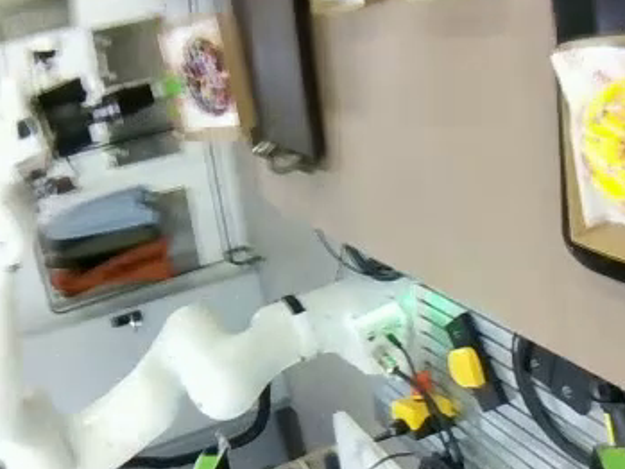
Q: whats closer to the camera pixel (x=246, y=335) or pixel (x=565, y=51)
A: pixel (x=565, y=51)
Q: How far away from the viewer does pixel (x=402, y=86) sit, in metres? No need to be exact.
A: around 0.67 metres
Q: how far away is pixel (x=113, y=443) from the camera in this shot
(in metres) No need to be exact.
A: around 0.87 metres
Q: Please tell me the depth of pixel (x=335, y=394) as seen from the camera. (in metres) No need to be exact.
A: around 3.76 metres
